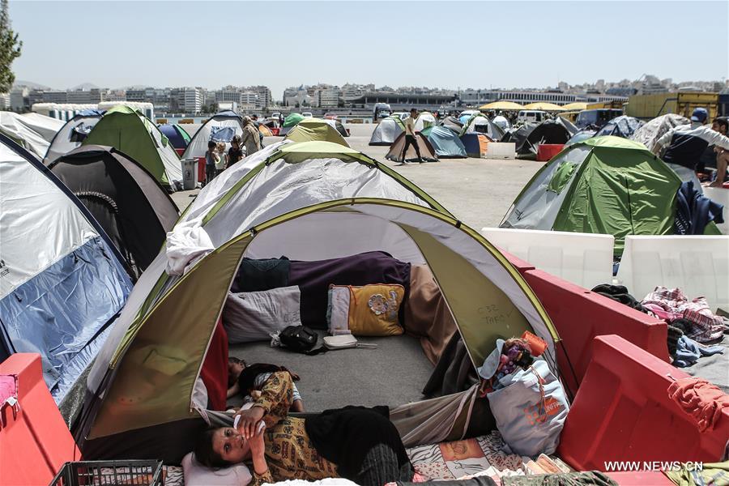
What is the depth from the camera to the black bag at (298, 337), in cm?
485.5
